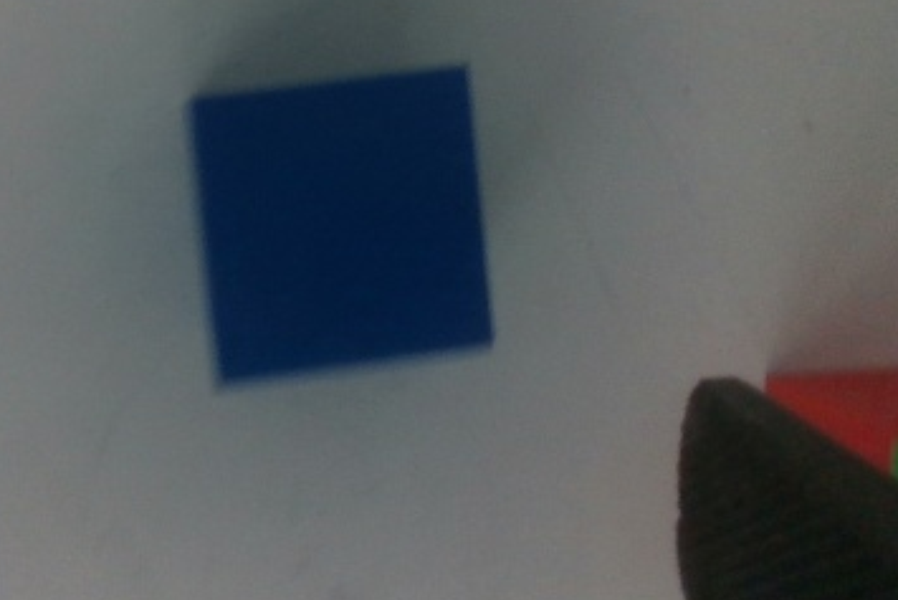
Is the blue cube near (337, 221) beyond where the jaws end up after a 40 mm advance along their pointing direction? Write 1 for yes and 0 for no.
1
